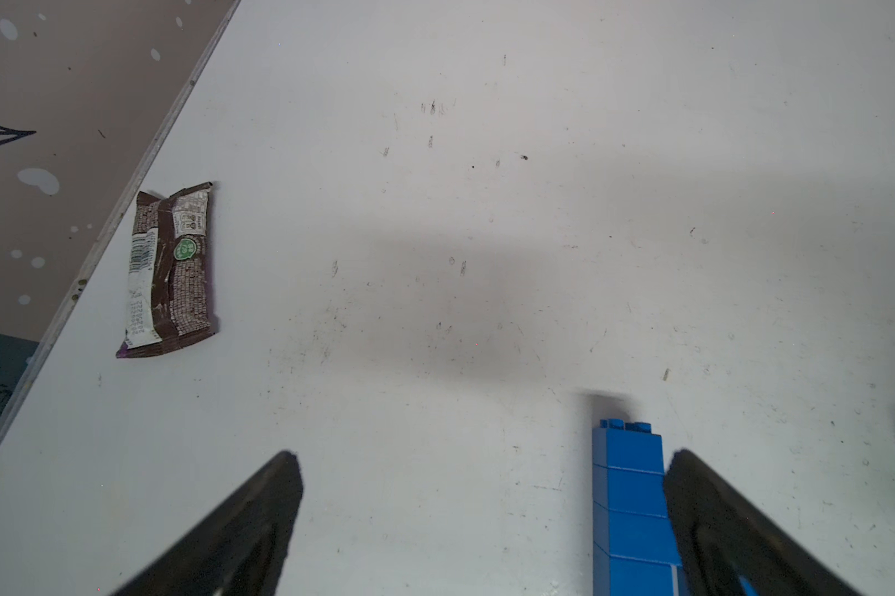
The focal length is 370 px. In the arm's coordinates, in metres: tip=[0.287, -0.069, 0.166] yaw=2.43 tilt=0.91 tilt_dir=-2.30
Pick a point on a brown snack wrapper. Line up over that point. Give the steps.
Brown snack wrapper: pixel (167, 311)
Going straight down, the gripper lands at: (475, 452)
Gap right in the image ≈ -0.214 m
Gap up in the image ≈ 0.082 m
Image right, in the arm's axes = (cos(yaw), sin(yaw)) = (cos(2.43), sin(2.43)) = (-0.757, 0.653)
Image up, in the arm's axes = (-sin(yaw), cos(yaw)) = (-0.653, -0.757)
Move = gap right × image right + gap up × image up = -0.214 × (-0.757, 0.653) + 0.082 × (-0.653, -0.757) = (0.108, -0.202) m
New position = tip + move = (0.287, -0.069) + (0.108, -0.202) = (0.395, -0.271) m
Distance to move = √(0.108² + (-0.202)²) = 0.229 m
Lined up before moving (within 0.02 m)? 0.229 ≥ 0.02, so no
